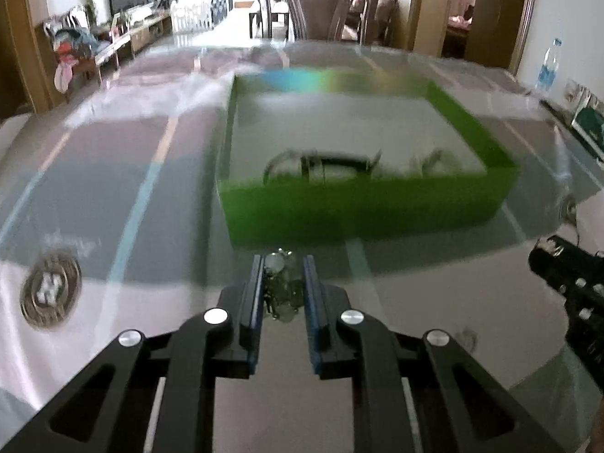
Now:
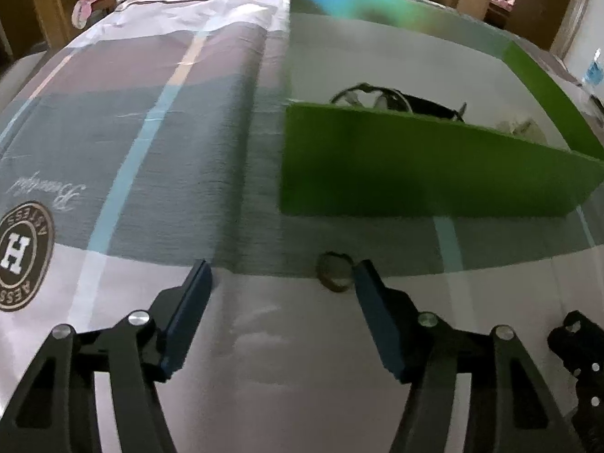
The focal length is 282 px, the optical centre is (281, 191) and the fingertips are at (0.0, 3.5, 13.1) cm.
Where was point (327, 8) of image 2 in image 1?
[265, 89]
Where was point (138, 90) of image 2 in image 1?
[129, 166]
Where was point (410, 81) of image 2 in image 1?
[336, 137]
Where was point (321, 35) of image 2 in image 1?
[263, 112]
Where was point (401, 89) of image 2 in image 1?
[323, 149]
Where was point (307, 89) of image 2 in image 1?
[247, 163]
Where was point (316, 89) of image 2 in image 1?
[258, 159]
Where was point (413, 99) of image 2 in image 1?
[328, 160]
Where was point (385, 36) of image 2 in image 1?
[317, 102]
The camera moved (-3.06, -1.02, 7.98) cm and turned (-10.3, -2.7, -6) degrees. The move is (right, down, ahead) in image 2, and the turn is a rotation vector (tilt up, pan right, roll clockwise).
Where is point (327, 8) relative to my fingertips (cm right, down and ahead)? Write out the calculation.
In image 1: (265, 89)
Lens distortion: too large to triangulate
Depth: about 23.1 cm
Right of the camera: about 4.4 cm
Down from the camera: about -17.8 cm
Offset = (right, down, depth) - fingertips = (4.4, -17.8, 23.1) - (0.0, 3.5, 13.1) = (4.4, -21.3, 10.0) cm
Between the fingers? no
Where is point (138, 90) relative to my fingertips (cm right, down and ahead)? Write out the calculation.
In image 1: (129, 166)
Lens distortion: too large to triangulate
Depth: about 21.9 cm
Right of the camera: about -13.0 cm
Down from the camera: about -9.1 cm
Offset = (right, down, depth) - fingertips = (-13.0, -9.1, 21.9) - (0.0, 3.5, 13.1) = (-13.0, -12.6, 8.8) cm
Between the fingers? no
